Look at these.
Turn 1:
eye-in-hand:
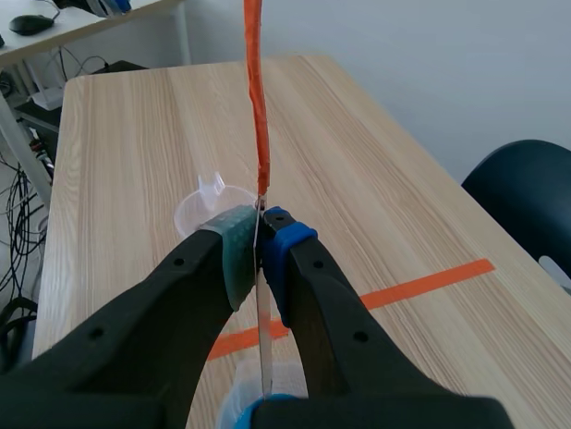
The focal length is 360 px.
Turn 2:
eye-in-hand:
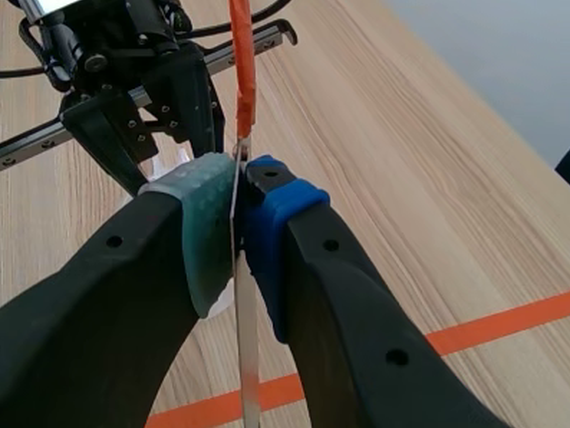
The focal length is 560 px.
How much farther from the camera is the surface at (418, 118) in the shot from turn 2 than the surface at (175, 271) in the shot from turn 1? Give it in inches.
21.5 inches.
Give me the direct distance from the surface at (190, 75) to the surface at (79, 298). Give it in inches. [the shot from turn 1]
About 21.8 inches.
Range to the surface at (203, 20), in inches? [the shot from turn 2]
About 29.9 inches.
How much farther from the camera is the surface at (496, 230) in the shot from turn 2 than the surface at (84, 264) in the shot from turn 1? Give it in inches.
2.9 inches.
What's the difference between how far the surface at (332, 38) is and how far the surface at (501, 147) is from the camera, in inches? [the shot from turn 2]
About 5.7 inches.
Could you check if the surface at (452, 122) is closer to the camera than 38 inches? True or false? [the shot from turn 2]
True.
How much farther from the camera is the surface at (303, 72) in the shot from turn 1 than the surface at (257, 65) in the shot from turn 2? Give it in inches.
5.4 inches.
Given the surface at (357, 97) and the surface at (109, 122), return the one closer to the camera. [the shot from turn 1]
The surface at (109, 122).
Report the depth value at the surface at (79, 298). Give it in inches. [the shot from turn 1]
About 16.2 inches.
